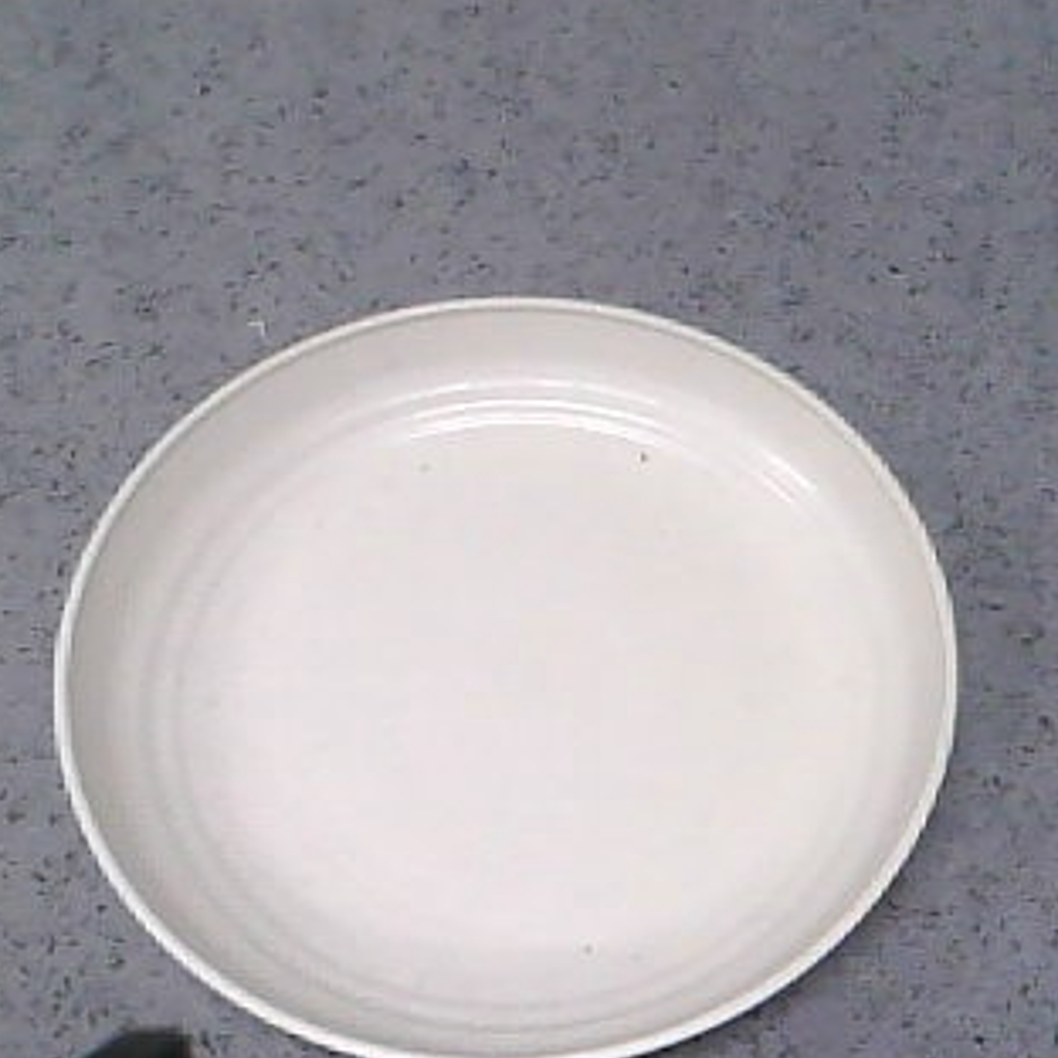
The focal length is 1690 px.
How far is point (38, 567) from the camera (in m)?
0.404
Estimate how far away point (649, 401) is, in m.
0.421
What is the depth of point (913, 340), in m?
0.461
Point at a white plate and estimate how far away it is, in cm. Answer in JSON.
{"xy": [506, 703], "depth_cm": 38.7}
